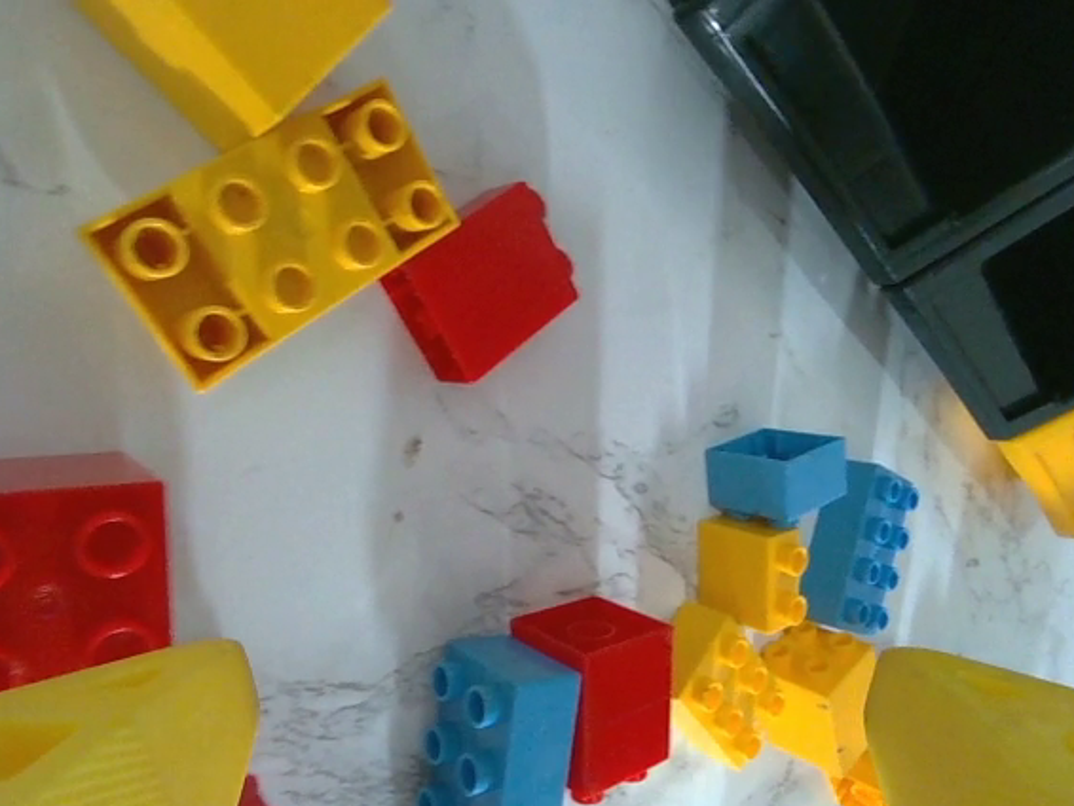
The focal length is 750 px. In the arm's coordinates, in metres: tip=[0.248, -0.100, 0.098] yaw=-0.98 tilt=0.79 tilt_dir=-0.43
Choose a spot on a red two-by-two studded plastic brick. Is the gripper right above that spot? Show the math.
Red two-by-two studded plastic brick: pixel (617, 645)
Going straight down, the gripper lands at: (299, 542)
Offset right in the image ≈ 0.066 m
Offset up in the image ≈ -0.030 m
Image right, in the arm's axes = (cos(yaw), sin(yaw)) = (cos(-0.98), sin(-0.98)) = (0.557, -0.830)
Image up, in the arm's axes = (-sin(yaw), cos(yaw)) = (0.830, 0.557)
Move = offset right × image right + offset up × image up = 0.066 × (0.557, -0.830) + (-0.030) × (0.830, 0.557) = (0.012, -0.071) m
Target = tip + move = (0.248, -0.100) + (0.012, -0.071) = (0.260, -0.171) m
Length of the move = √(0.012² + (-0.071)²) = 0.072 m
Lined up (within 0.02 m)? 0.072 ≥ 0.02, so no
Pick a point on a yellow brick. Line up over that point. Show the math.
Yellow brick: pixel (752, 560)
Going straight down, the gripper lands at: (299, 542)
Offset right in the image ≈ 0.131 m
Offset up in the image ≈ -0.022 m
Image right, in the arm's axes = (cos(yaw), sin(yaw)) = (cos(-0.98), sin(-0.98)) = (0.557, -0.830)
Image up, in the arm's axes = (-sin(yaw), cos(yaw)) = (0.830, 0.557)
Move = offset right × image right + offset up × image up = 0.131 × (0.557, -0.830) + (-0.022) × (0.830, 0.557) = (0.055, -0.121) m
Target = tip + move = (0.248, -0.100) + (0.055, -0.121) = (0.303, -0.221) m
Length of the move = √(0.055² + (-0.121)²) = 0.133 m
Lined up already (within 0.02 m)? 0.133 ≥ 0.02, so no
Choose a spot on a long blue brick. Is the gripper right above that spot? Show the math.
Long blue brick: pixel (499, 744)
Going straight down, the gripper lands at: (299, 542)
Offset right in the image ≈ 0.034 m
Offset up in the image ≈ -0.047 m
Image right, in the arm's axes = (cos(yaw), sin(yaw)) = (cos(-0.98), sin(-0.98)) = (0.557, -0.830)
Image up, in the arm's axes = (-sin(yaw), cos(yaw)) = (0.830, 0.557)
Move = offset right × image right + offset up × image up = 0.034 × (0.557, -0.830) + (-0.047) × (0.830, 0.557) = (-0.020, -0.054) m
Target = tip + move = (0.248, -0.100) + (-0.020, -0.054) = (0.228, -0.154) m
Length of the move = √((-0.020)² + (-0.054)²) = 0.058 m
Lined up (within 0.02 m)? 0.058 ≥ 0.02, so no
